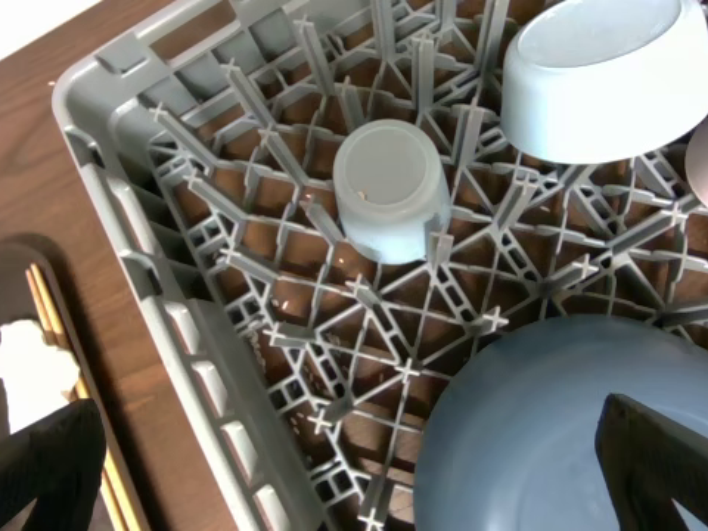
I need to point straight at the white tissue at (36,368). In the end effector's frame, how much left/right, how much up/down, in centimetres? 24.1 to the left, then 14.9 down
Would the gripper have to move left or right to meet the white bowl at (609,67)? right
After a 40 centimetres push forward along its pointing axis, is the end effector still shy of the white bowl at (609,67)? No
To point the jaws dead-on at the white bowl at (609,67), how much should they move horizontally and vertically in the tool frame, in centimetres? 12.3 to the right, then 6.2 up
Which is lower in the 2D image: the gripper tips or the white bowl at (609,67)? The gripper tips
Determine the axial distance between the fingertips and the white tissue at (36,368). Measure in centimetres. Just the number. 21.9
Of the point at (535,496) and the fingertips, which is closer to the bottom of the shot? The point at (535,496)
